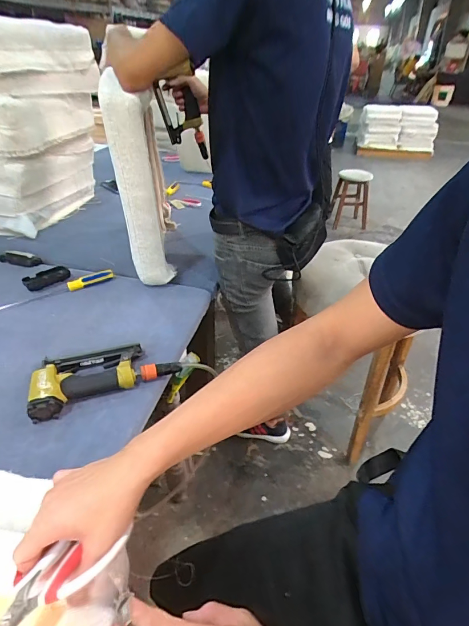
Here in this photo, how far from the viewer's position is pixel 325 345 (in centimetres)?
42.5

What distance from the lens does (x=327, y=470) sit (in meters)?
1.386

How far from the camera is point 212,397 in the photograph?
40.6 centimetres

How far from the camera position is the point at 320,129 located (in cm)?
78.2

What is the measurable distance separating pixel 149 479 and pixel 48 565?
125 millimetres

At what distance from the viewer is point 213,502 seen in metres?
1.339

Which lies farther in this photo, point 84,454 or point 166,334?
point 166,334

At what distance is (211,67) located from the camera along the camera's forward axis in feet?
2.110

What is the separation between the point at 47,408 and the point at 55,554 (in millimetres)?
294

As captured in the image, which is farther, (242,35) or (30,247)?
(30,247)

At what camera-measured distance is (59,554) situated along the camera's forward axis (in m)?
0.367

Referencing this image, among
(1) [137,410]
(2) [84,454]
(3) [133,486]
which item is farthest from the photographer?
(1) [137,410]

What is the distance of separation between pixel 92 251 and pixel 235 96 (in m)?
0.630

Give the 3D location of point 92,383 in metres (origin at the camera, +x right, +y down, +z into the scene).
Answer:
(-0.255, 0.126, 0.677)

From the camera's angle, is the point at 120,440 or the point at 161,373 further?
the point at 161,373

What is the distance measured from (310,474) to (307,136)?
113.9 cm

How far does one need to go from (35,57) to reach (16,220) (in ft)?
1.573

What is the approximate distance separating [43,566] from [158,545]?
1.007 meters

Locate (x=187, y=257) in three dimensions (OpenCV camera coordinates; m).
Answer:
(-0.140, -0.166, 1.137)

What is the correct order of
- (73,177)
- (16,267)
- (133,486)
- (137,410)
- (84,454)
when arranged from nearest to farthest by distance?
(133,486) → (84,454) → (137,410) → (16,267) → (73,177)

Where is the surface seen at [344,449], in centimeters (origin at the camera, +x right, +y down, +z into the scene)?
(44.3, 54.6, 151.4)

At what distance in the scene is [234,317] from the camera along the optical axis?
1.060m

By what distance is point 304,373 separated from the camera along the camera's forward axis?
426 millimetres
